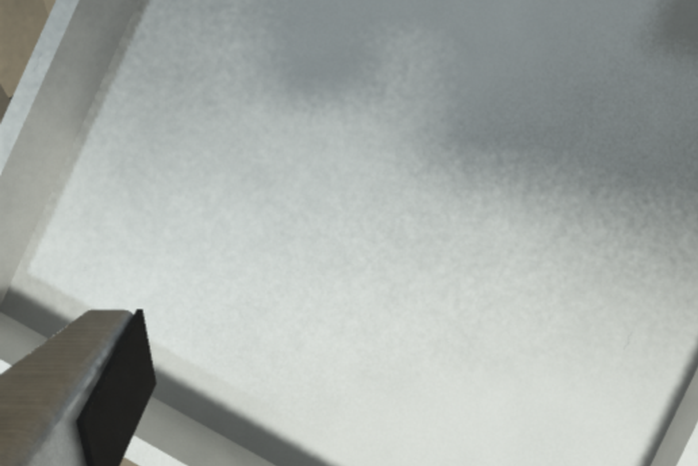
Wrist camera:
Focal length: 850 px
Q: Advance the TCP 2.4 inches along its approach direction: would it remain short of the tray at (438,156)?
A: Yes
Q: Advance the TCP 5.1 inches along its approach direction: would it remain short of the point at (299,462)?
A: No
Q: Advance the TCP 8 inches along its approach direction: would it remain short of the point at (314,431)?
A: No
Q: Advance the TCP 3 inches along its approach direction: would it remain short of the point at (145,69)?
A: Yes
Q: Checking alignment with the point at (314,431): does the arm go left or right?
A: Left, no doubt.
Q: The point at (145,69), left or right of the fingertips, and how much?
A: I'd say 8.5 centimeters to the left.
